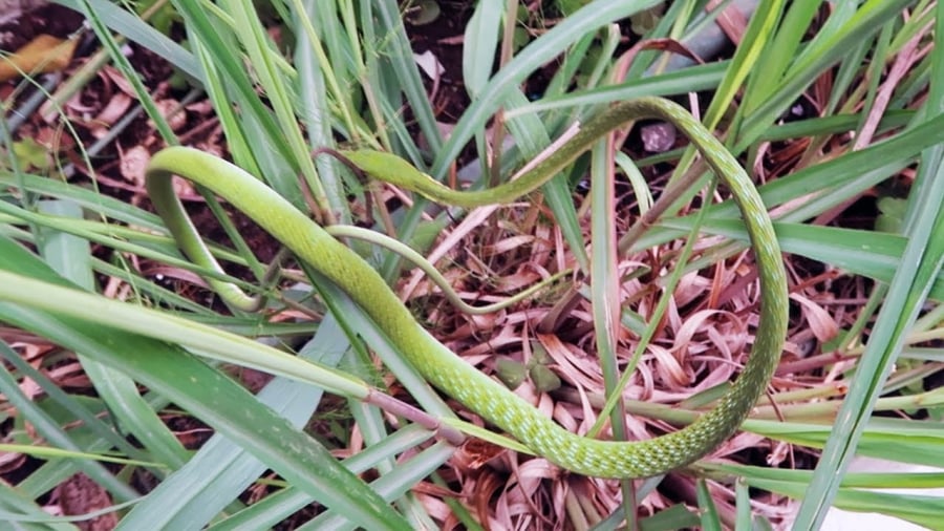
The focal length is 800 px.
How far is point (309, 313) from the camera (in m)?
0.455
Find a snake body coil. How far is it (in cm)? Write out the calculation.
Position in the image: (441, 355)
Edges: (147, 187), (776, 360)
Apparent size = √((776 − 147)² + (360 − 187)²) = 652 px
Real size ≈ 28.0 cm
Distance from the camera = focal length × real size / apparent size = 800 × 28.0 / 652 = 34.4 cm
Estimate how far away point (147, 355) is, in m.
0.246
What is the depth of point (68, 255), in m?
0.390
